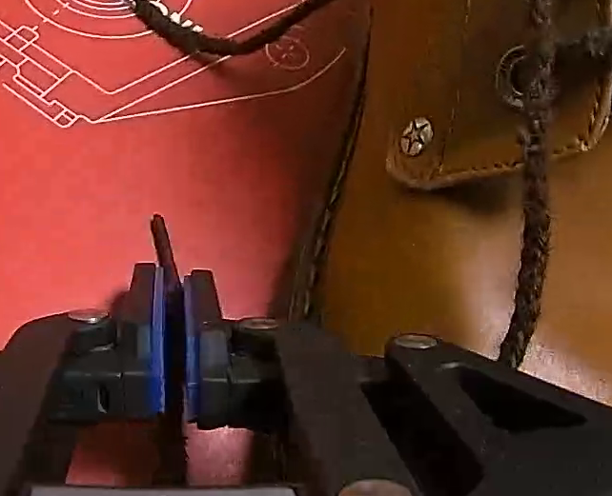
Query: Which is closer to the camera if you compare point (251, 41) and point (44, 155)?
A. point (44, 155) B. point (251, 41)
Result: A
Query: Which is closer to the camera if you compare point (302, 188) and point (448, 31)?
A. point (448, 31) B. point (302, 188)
Result: A
Query: Which is closer to the camera if you compare point (507, 112) and point (131, 70)?
A. point (507, 112) B. point (131, 70)
Result: A
Query: Could you work out the distance between point (131, 70) and point (302, 188)?
A. 3.5 inches B. 2.4 inches
Result: B
